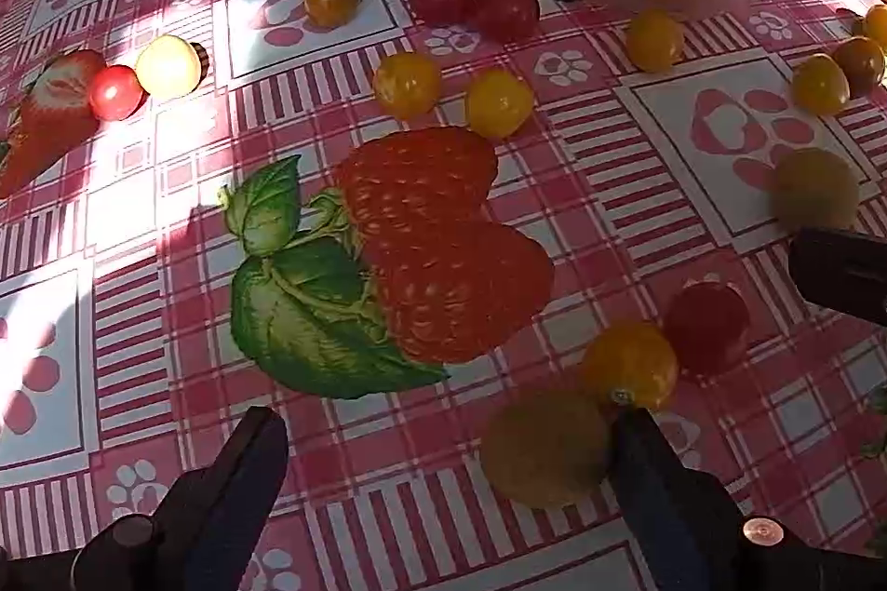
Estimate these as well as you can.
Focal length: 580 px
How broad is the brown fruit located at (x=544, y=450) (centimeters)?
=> About 2.6 centimeters.
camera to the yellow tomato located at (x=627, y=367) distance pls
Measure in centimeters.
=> About 11.3 centimeters.
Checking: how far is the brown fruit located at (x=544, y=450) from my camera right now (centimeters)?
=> About 10.5 centimeters.
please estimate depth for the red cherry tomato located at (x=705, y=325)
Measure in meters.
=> About 0.118 meters.
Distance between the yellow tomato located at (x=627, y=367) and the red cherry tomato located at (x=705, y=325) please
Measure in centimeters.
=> About 2.2 centimeters.
